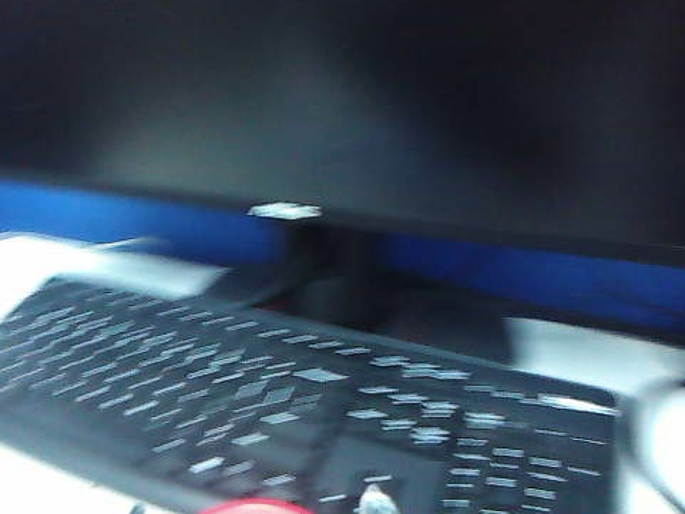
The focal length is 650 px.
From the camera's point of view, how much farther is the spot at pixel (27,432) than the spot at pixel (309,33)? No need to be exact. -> 9 centimeters
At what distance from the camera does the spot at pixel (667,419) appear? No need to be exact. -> 42 centimeters
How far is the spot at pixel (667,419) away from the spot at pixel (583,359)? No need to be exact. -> 7 centimeters
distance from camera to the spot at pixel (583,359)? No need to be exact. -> 47 centimeters
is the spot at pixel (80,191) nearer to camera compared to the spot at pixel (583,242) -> nope
